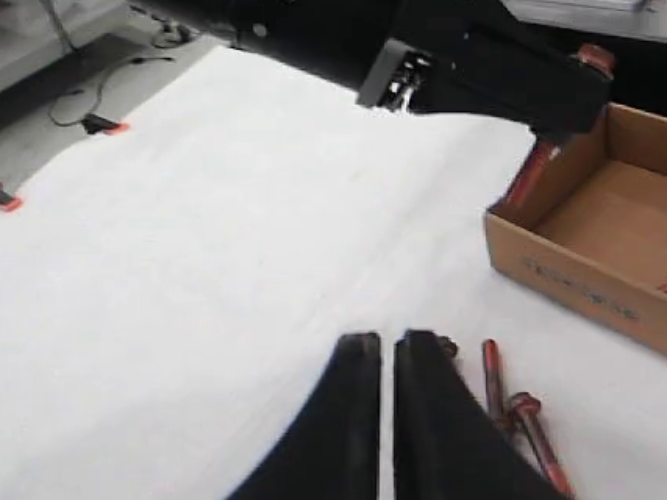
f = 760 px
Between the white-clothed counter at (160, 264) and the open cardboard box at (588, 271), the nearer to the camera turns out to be the open cardboard box.
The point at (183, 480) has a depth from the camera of 470 mm.
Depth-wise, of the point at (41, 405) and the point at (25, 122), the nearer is the point at (41, 405).
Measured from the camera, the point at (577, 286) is 458 mm away.
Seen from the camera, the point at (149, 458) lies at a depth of 488 mm.
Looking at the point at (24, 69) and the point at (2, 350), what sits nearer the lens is the point at (2, 350).
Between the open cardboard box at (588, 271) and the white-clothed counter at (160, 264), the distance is 337 mm.
